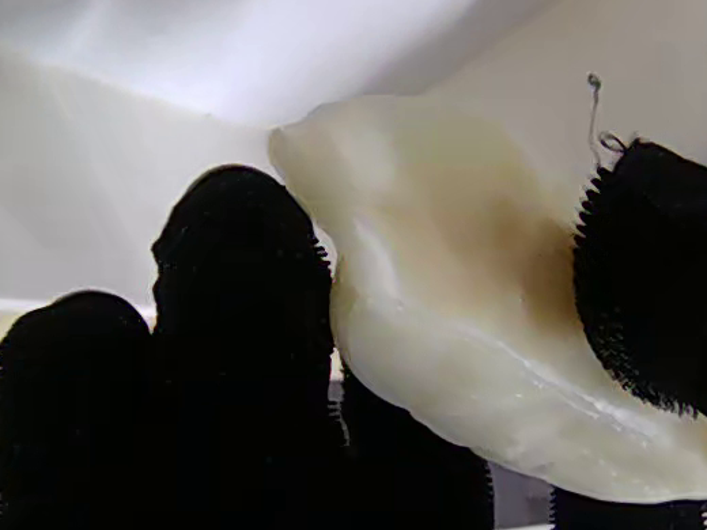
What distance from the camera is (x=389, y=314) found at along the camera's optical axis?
3.48 inches

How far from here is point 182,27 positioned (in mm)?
157

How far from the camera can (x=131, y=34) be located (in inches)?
6.15

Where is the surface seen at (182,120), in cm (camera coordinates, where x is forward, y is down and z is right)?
(17.9, -3.3, -3.8)

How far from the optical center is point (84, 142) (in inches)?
6.50

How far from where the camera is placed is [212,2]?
0.493 ft

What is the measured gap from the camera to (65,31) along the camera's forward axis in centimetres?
15.3

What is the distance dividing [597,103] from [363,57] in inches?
2.09

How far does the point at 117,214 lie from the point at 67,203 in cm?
1.0

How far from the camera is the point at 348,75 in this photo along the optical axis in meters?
0.177

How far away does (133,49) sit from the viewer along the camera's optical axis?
0.160 meters

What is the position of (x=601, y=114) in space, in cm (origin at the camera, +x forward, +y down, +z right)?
(15.6, -3.2, 5.4)

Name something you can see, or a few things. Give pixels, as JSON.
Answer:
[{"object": "pale dumpling", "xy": [481, 330]}]
